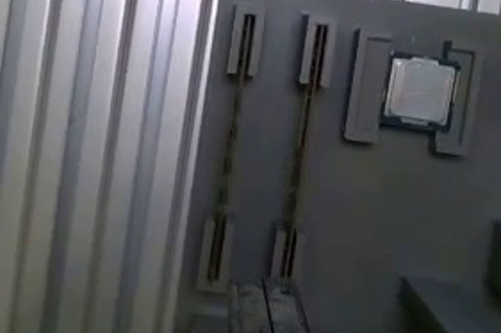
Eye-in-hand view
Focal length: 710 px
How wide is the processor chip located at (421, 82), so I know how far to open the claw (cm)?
3.3 cm

